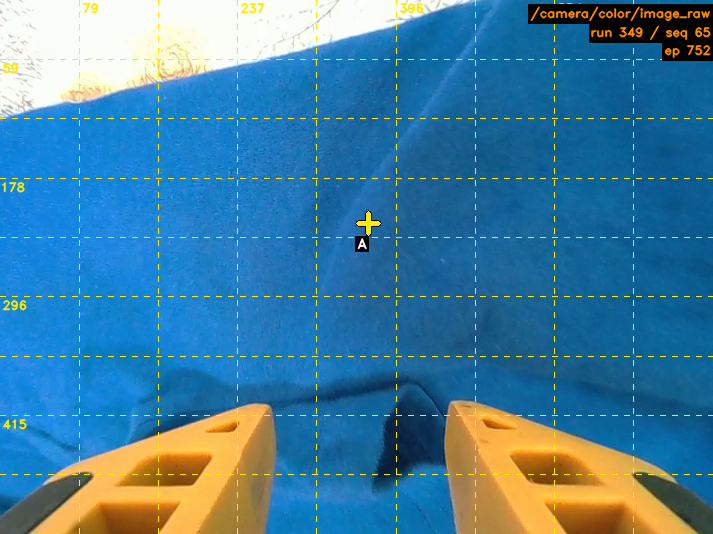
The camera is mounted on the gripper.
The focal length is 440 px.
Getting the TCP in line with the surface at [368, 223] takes 0.2 centimeters to the right and 2.8 centimeters up.
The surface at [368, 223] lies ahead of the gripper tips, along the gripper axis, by 4.9 centimeters.
